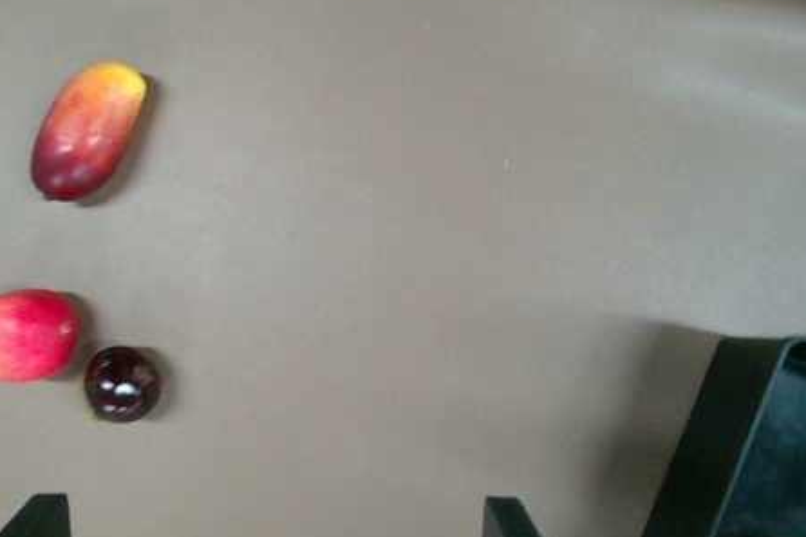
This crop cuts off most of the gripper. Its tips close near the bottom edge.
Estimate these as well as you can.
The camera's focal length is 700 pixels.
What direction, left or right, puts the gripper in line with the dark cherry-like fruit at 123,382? left
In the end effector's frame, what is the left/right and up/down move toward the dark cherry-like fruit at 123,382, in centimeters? left by 14.1, down by 5.8
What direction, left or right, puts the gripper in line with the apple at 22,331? left
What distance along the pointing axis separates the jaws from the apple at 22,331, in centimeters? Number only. 36.2
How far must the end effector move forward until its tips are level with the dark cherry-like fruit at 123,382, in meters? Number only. 0.369
